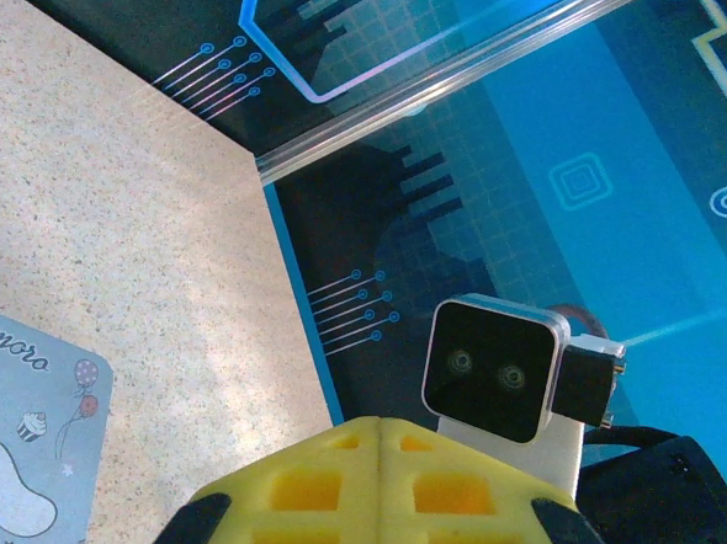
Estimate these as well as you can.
**Question:** Which sits closer to the camera, the spot at (10, 470) or the spot at (170, 59), in this frame? Tell me briefly.
**Answer:** Should be the spot at (10, 470).

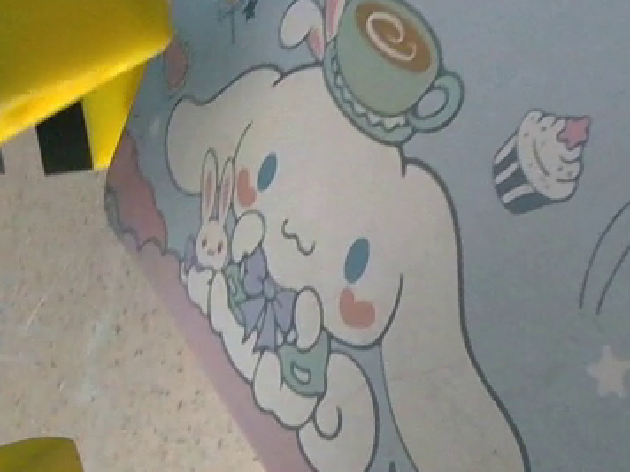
**Question:** Which sits closer to the camera, the spot at (115, 11) or the spot at (538, 428), in this frame? Tell me briefly.
**Answer:** Should be the spot at (538, 428).

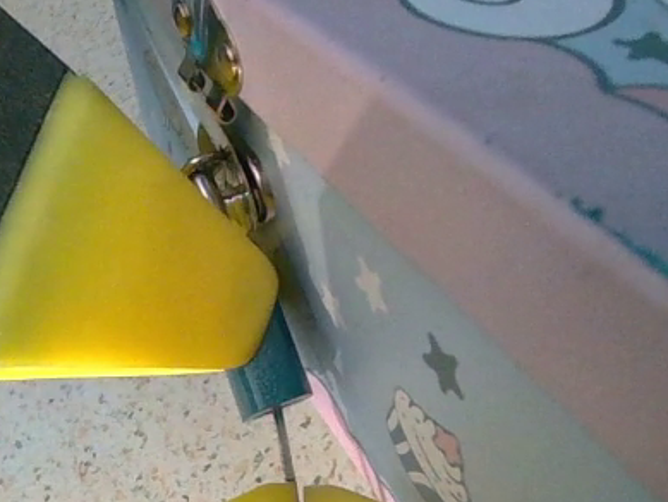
**Question:** Which sits closer to the camera, the spot at (648, 262) or the spot at (2, 306), in this frame? Tell me briefly.
**Answer:** Should be the spot at (648, 262).

